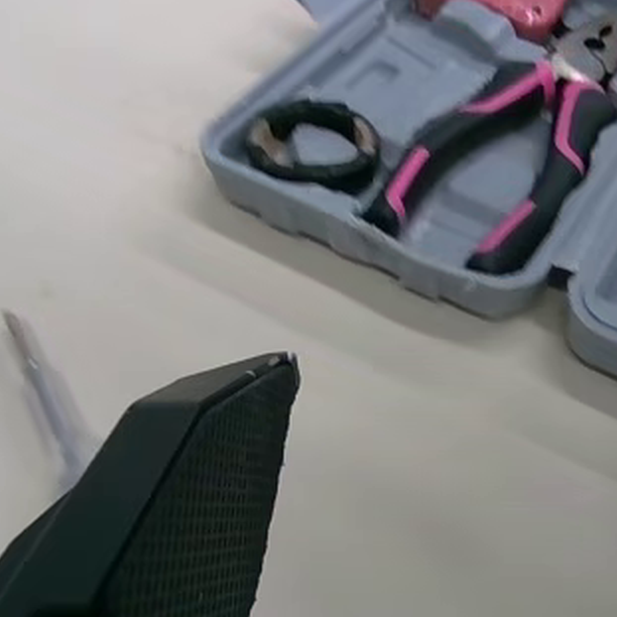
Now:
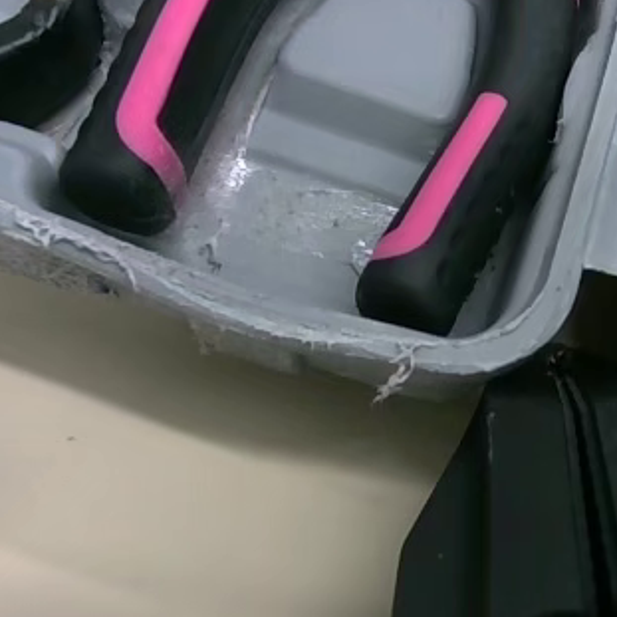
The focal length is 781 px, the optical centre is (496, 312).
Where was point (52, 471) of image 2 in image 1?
[337, 326]
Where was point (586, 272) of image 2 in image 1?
[553, 266]
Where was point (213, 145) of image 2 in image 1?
[416, 215]
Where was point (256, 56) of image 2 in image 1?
[439, 184]
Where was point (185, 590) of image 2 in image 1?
[382, 373]
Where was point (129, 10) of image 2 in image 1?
[389, 162]
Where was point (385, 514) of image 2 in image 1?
[465, 362]
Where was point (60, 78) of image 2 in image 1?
[363, 183]
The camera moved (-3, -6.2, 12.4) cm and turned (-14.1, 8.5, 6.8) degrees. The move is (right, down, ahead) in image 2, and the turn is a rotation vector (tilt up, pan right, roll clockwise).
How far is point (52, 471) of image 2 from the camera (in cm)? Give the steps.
Same point in image 1: (337, 326)
Lens distortion: small
Corrected for the turn = (337, 326) rotated by (14.1, -8.5, -6.8) degrees = (197, 155)
Shift in y = 155 - 471 = -316 px
Pixels from centre = 155 - 312 = -157 px
Depth = (focal length * move down - pixels from centre * move ahead) / shift = (781 * (-6.2) - (-157) * 12.4) / (-316) = (-4842.2 - (-1946.8)) / (-316) = -2895.4 / (-316) = 9.2 cm
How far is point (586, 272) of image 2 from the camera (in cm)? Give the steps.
Same point in image 1: (553, 266)
Lens distortion: small
Corrected for the turn = (553, 266) rotated by (14.1, -8.5, -6.8) degrees = (419, 66)
Shift in y = 66 - 272 = -206 px
Pixels from centre = 66 - 312 = -246 px
Depth = (focal length * move down - pixels from centre * move ahead) / shift = (781 * (-6.2) - (-246) * 12.4) / (-206) = (-4842.2 - (-3050.4)) / (-206) = -1791.8 / (-206) = 8.7 cm
